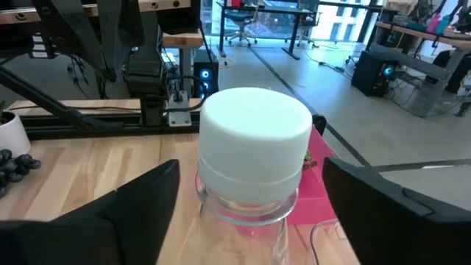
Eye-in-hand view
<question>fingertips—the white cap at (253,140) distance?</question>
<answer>59 millimeters.</answer>
